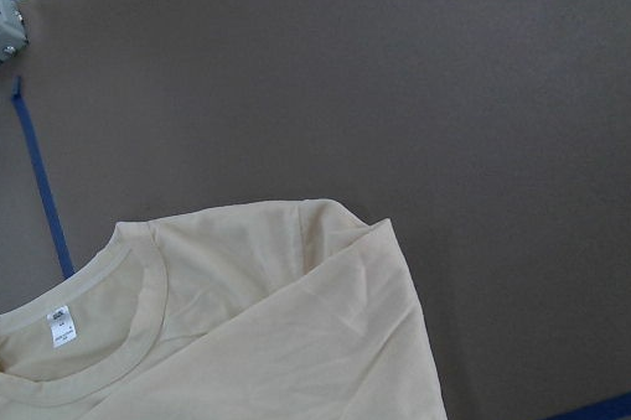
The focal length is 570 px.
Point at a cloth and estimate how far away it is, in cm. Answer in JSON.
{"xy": [237, 411], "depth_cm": 32.8}
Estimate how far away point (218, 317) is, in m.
0.35
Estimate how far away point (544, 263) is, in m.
0.28
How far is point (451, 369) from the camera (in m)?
0.29
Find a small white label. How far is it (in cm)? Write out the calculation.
Location: (61, 322)
Opposite edges: (56, 310), (65, 343)
Size in the image = √((65 − 56)² + (343 − 310)²) = 34 px
Real size ≈ 2.4 cm
Distance from the camera = focal length × real size ÷ size in the image = 570 × 2.4 ÷ 34 = 40.2 cm
